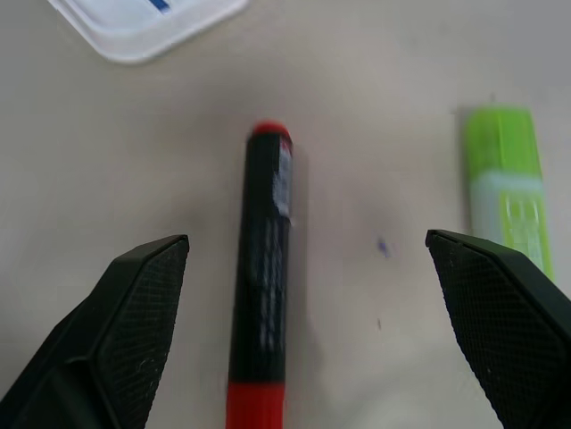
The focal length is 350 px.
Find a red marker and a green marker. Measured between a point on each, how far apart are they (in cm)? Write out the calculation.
Red marker: at (263, 269), depth ≈ 13.1 cm
Green marker: at (506, 192), depth ≈ 14.6 cm
Difference across the image ≈ 10.5 cm
Depth difference = 14.6 - 13.1 = 1.5 cm
Distance = √(difference across the image² + depth difference²) = √(10.5² + 1.5²) = 10.6 cm
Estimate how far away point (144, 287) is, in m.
0.07
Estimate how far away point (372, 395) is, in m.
0.12
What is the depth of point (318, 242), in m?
0.14
